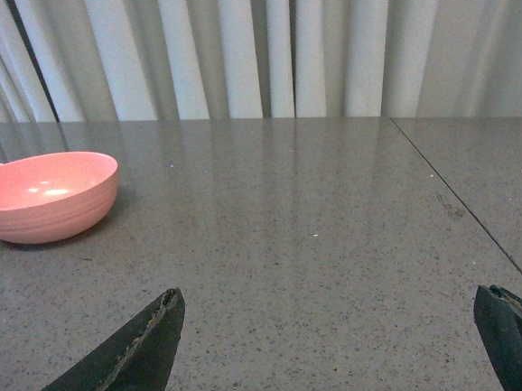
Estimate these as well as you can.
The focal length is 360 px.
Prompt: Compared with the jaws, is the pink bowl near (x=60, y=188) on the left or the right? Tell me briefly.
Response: Looks like left.

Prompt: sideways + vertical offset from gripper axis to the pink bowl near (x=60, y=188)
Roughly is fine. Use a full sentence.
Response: It's 27 cm left and 10 cm down in the gripper's frame.

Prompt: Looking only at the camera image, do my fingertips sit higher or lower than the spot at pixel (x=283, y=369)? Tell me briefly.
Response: In the camera image, the fingertips appear higher than the spot at pixel (x=283, y=369).

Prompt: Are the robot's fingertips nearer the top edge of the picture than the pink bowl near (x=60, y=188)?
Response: No.

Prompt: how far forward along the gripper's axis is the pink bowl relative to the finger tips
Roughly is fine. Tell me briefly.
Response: About 28 cm.

